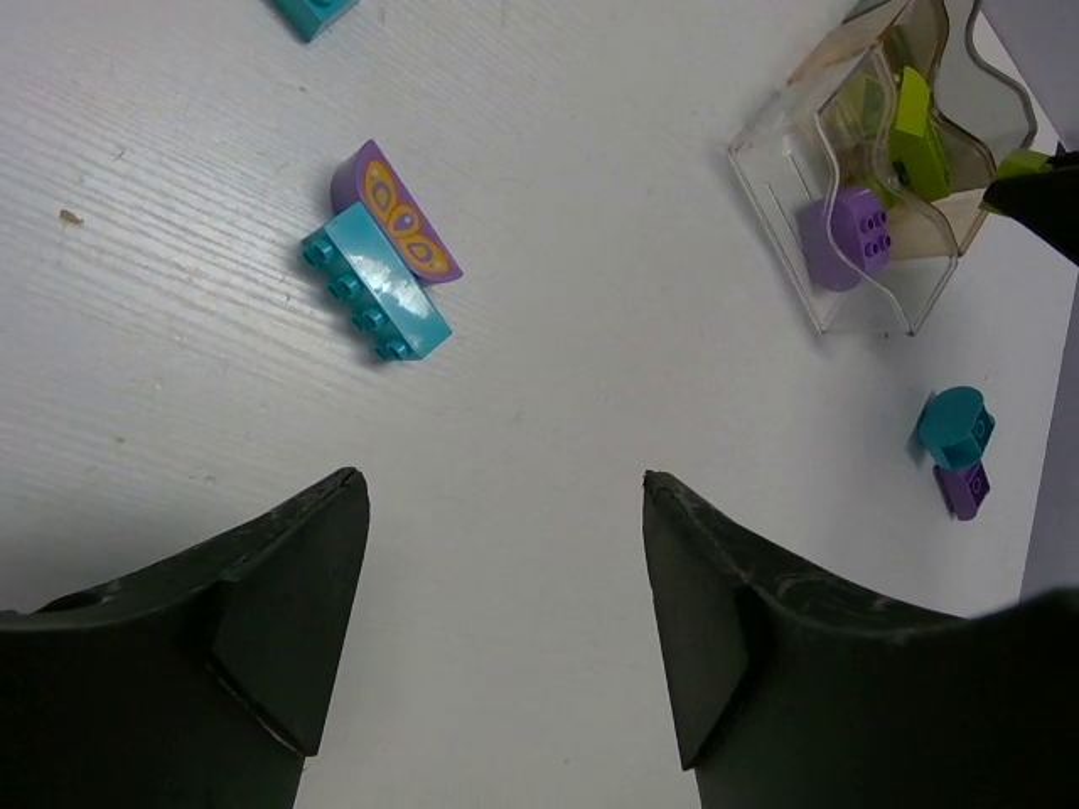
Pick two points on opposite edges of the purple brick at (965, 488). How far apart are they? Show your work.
Actual span ≈ 4.1 cm
Edge pixels: (943, 497), (987, 480)
Apparent span = √((987 - 943)² + (497 - 480)²) = 47 px
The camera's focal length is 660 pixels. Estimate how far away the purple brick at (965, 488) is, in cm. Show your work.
Distance from the camera = focal length × actual span / apparent span = 660 × 4.1 / 47 = 57.6 cm
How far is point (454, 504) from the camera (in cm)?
31.5
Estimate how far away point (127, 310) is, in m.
0.24
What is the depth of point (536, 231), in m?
0.33
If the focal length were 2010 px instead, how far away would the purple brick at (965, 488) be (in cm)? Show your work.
Distance from the camera = focal length × actual span / apparent span = 2010 × 4.1 / 47 = 175.3 cm
